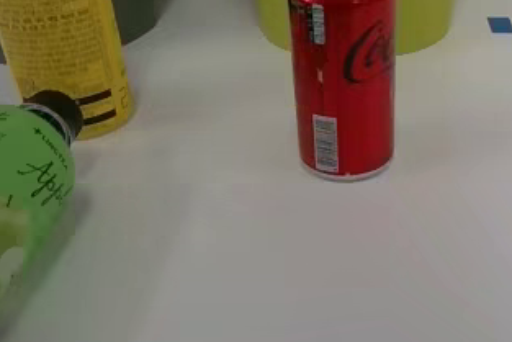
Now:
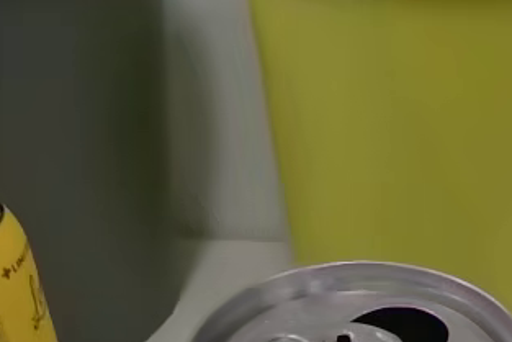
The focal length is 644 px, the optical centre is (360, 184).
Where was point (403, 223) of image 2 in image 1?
out of view
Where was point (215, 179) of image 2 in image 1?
out of view
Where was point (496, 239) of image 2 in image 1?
out of view
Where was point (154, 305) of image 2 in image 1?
[142, 12]
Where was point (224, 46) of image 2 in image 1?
out of view
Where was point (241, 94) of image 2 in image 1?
out of view
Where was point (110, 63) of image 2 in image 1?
out of view
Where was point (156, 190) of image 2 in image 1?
out of view
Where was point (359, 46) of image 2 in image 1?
out of view
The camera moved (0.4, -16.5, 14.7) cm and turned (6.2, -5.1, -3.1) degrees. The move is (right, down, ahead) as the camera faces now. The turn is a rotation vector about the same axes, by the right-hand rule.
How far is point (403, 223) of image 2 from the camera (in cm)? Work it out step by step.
Match in image 1: out of view, so can't triangulate
Estimated depth ≈ 27.3 cm
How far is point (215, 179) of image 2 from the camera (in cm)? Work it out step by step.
Match in image 1: out of view, so can't triangulate
Estimated depth ≈ 47.6 cm
